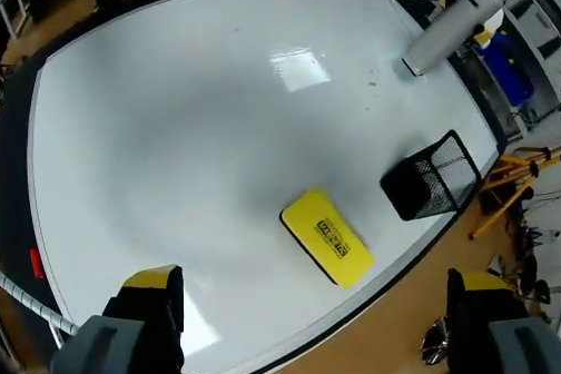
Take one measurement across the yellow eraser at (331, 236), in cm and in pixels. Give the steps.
Physical size ≈ 5.2 cm
Endpoints: (309, 254), (348, 224)
Apparent size = √((348 − 309)² + (254 − 224)²) = 49 px
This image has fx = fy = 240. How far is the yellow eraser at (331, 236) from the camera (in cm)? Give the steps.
Depth = focal length × physical size / apparent size = 240 × 5.2 / 49 = 25.5 cm
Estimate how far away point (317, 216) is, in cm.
23.8
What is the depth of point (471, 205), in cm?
148.7
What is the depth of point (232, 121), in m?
0.264
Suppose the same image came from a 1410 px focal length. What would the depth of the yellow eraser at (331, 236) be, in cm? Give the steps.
Depth = focal length × physical size / apparent size = 1410 × 5.2 / 49 = 149.6 cm
